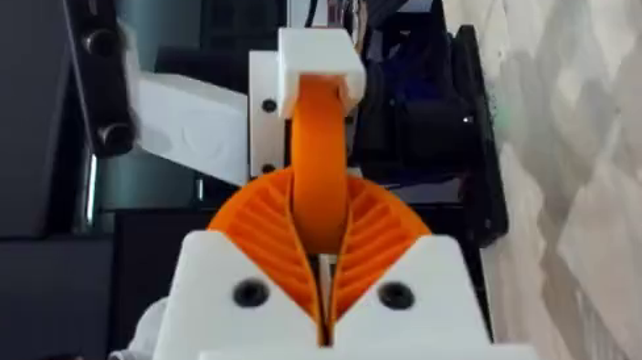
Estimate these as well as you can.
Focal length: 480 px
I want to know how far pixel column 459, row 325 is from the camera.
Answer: 5 in or so.
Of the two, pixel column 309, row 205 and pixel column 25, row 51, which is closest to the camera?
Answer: I'd say pixel column 309, row 205.
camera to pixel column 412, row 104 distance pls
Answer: Roughly 17 in.
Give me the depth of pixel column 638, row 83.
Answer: It's about 9 in away.
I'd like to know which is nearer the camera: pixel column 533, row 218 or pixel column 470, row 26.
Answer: Pixel column 533, row 218 is the nearer one.
